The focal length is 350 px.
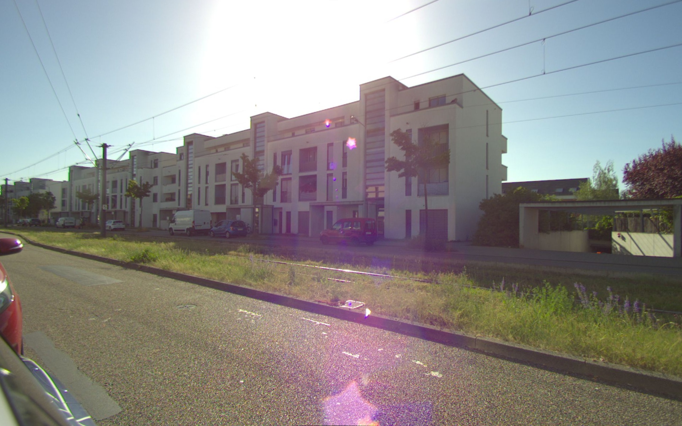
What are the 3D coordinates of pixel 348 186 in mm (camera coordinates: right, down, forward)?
(1125, -2235, 31706)

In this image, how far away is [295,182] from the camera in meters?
36.2

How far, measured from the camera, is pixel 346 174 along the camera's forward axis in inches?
1257

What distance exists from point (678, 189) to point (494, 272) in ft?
64.3

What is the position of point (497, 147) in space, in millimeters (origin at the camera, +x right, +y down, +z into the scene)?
(15446, -5920, 33788)

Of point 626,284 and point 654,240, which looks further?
point 654,240

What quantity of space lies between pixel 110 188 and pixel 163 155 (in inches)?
662

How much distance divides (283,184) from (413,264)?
2671 centimetres

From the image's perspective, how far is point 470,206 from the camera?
2770 centimetres

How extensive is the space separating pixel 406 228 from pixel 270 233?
46.7ft

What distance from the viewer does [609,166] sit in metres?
49.7

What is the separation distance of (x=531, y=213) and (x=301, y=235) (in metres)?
20.8

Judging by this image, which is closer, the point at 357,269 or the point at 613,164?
the point at 357,269

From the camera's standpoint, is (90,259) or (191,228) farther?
(191,228)

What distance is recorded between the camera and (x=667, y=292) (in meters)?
7.61

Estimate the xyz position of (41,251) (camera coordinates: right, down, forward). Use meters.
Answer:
(-13.52, 1.79, 16.26)

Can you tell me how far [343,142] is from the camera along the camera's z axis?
106 ft

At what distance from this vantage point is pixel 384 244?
2342 centimetres

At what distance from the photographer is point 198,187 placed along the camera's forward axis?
4831 cm

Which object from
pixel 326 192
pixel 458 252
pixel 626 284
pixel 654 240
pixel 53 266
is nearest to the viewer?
pixel 626 284

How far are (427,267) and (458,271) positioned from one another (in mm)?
1636

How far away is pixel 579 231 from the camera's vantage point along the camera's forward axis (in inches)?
1238

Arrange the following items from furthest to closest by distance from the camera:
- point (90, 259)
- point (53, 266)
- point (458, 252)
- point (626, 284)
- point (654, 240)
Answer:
point (654, 240) → point (458, 252) → point (90, 259) → point (53, 266) → point (626, 284)
